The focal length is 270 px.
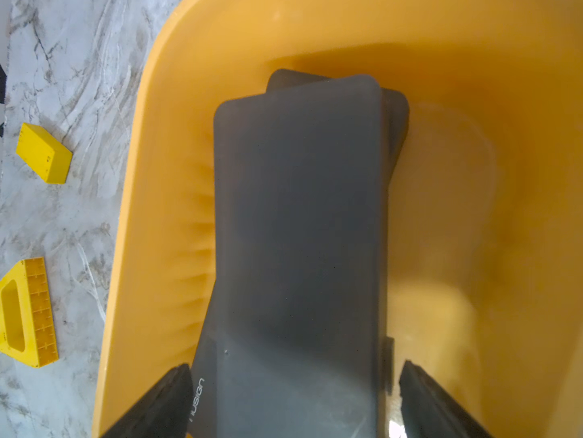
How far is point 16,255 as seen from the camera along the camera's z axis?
0.305m

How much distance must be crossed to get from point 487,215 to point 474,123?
40 mm

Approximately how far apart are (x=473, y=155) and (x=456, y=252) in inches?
1.70

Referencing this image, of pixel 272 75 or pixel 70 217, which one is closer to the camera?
pixel 272 75

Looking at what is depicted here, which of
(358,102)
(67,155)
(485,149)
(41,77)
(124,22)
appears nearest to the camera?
(358,102)

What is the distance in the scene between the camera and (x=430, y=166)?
135mm

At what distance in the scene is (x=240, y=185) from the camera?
11.2 centimetres

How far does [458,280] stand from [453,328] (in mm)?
22

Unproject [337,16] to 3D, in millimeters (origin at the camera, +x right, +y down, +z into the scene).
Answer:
(18, -71, 105)

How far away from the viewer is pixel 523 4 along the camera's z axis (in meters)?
0.072

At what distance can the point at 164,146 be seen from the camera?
0.126 meters

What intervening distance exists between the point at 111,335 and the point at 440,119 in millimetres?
181

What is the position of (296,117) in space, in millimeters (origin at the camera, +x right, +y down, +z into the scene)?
(2, -35, 103)

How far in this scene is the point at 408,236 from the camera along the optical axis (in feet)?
0.453

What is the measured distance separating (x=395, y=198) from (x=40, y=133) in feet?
1.049

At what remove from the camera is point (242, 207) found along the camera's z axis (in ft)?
0.366

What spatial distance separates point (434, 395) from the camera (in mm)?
76

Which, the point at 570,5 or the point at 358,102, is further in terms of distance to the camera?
the point at 358,102

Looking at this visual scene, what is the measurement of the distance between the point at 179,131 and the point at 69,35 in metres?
0.236

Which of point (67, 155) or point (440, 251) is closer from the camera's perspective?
point (440, 251)

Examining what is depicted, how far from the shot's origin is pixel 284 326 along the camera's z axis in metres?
0.101

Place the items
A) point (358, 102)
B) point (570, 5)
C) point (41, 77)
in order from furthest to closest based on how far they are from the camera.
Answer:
1. point (41, 77)
2. point (358, 102)
3. point (570, 5)

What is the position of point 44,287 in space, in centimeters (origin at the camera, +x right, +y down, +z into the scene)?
(-24.8, 6.4, 27.7)
